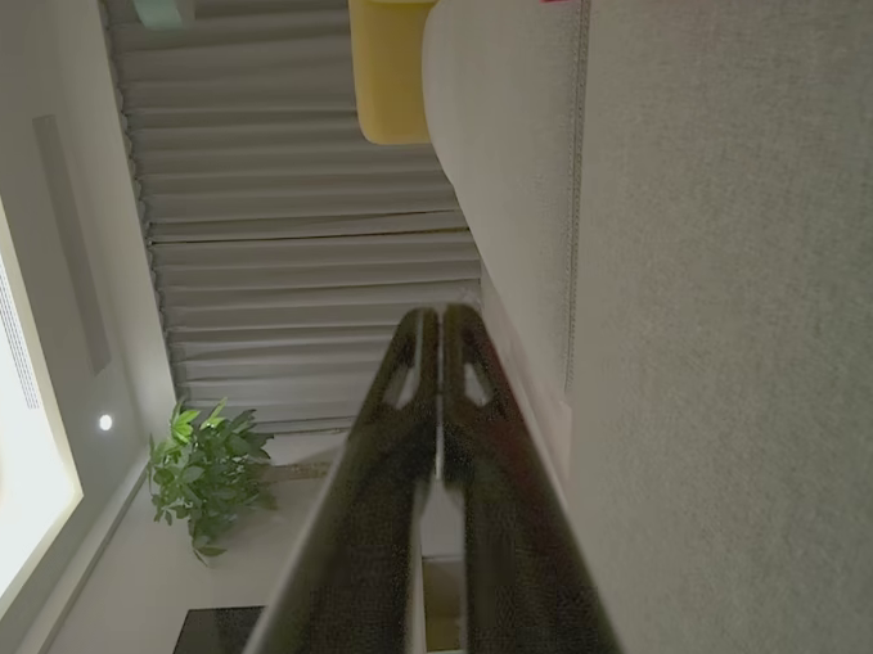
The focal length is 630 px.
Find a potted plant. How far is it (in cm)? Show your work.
Location: (207, 461)
Endpoints: (149, 487), (263, 476)
Span in pixels = √((263 − 149)² + (487 − 476)²) = 115 px
Actual span ≈ 61.3 cm
Depth = focal length × actual span / span in pixels = 630 × 61.3 / 115 = 335.8 cm
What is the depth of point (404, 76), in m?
2.800
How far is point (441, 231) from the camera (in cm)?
398.4
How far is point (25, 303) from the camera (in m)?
3.163
